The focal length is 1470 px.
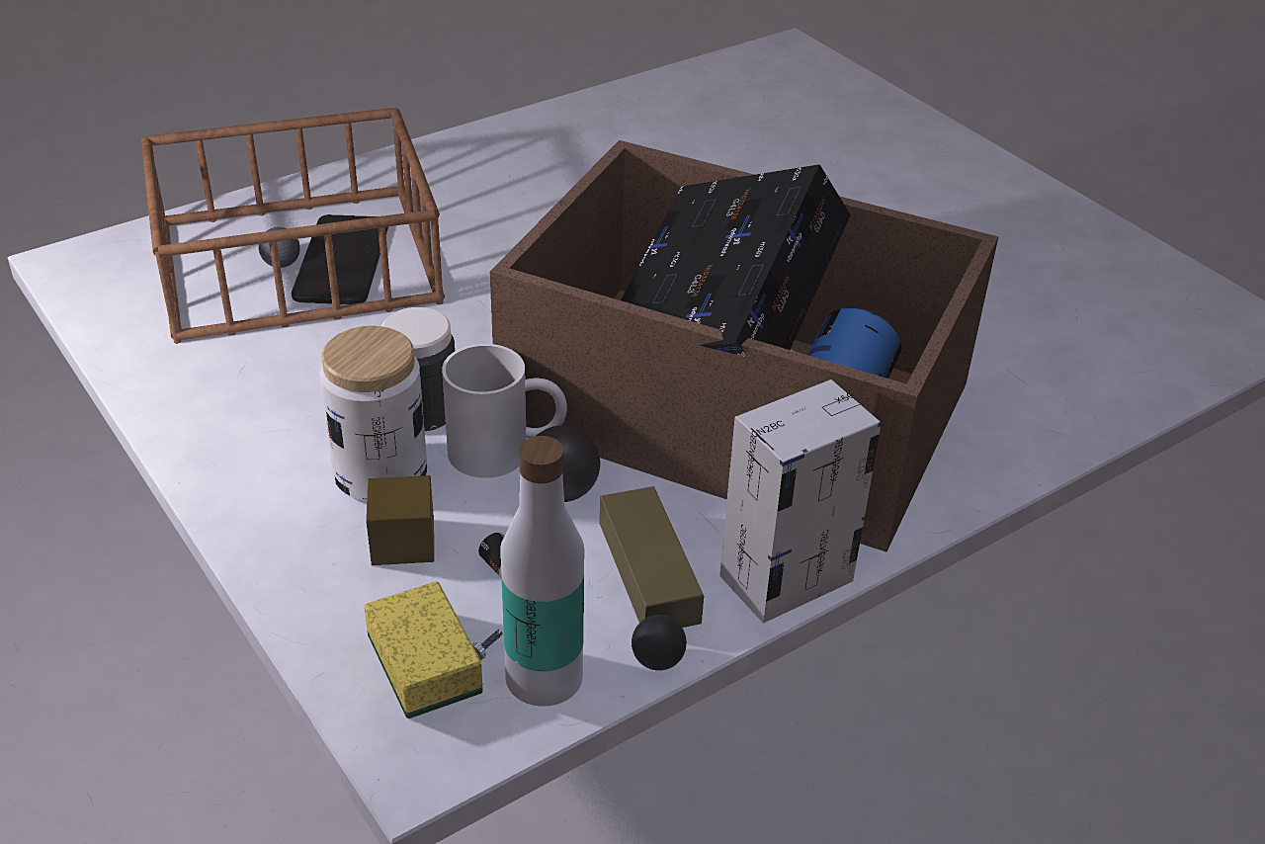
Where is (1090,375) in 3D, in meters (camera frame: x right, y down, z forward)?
(0.454, -0.046, 1.459)

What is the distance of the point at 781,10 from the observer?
12.426ft

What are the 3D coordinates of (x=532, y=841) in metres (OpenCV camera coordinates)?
(-0.126, 0.527, 1.853)

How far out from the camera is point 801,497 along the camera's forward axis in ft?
3.67

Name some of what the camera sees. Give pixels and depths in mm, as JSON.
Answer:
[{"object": "block", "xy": [400, 520], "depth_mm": 1198}, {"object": "mug", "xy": [490, 415], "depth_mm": 1271}]

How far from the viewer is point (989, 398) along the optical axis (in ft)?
4.68

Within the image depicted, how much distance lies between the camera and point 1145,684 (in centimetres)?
208.1

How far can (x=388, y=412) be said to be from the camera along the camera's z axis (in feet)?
4.01

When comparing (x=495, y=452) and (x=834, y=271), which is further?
(x=834, y=271)

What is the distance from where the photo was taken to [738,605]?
1206 mm

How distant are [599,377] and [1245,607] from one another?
1.36m

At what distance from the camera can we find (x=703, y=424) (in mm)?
1263

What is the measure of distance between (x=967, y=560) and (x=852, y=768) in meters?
0.45

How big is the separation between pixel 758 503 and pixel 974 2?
3.07 m

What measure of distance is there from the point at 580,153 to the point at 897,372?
1.737 feet

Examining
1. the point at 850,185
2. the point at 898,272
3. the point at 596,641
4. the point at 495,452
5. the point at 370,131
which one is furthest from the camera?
the point at 370,131

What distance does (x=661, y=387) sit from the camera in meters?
1.26

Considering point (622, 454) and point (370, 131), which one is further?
point (370, 131)
